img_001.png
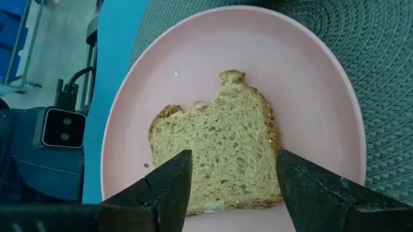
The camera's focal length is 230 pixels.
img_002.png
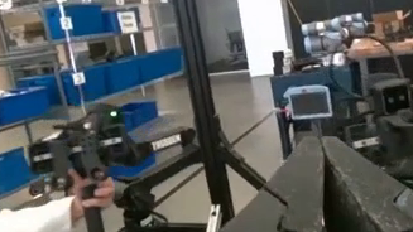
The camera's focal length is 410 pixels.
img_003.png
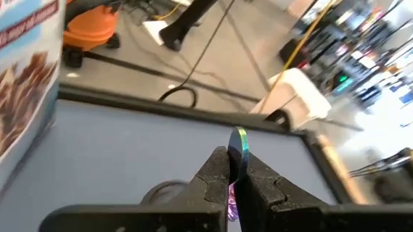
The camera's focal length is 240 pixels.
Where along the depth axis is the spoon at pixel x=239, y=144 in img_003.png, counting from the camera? 90 mm
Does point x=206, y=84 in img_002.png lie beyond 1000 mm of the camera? no
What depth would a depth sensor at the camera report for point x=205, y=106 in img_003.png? 2008 mm
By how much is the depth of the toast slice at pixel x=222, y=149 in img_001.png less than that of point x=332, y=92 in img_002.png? 2633 mm
